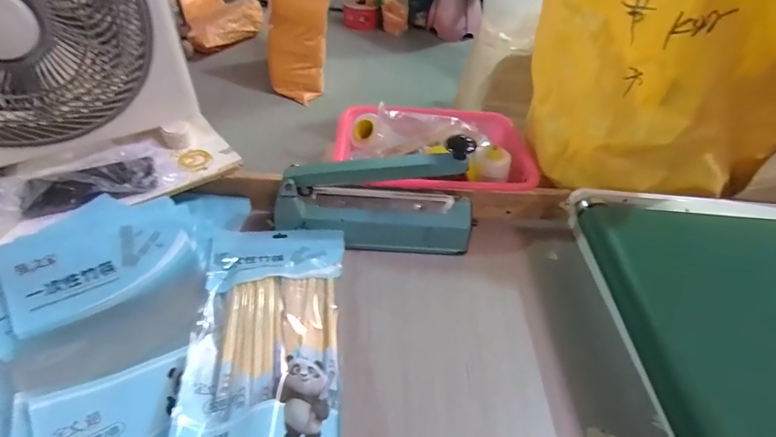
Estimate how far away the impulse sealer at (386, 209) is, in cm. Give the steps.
Edge pixels: (276, 195), (471, 202)
Actual span: about 29.1 cm
Span in pixels = sqrt((471 - 276)^2 + (202 - 195)^2) = 195 px
Focal length: about 390 px
Distance = focal length * actual span / span in pixels = 390 * 29.1 / 195 = 58.2 cm
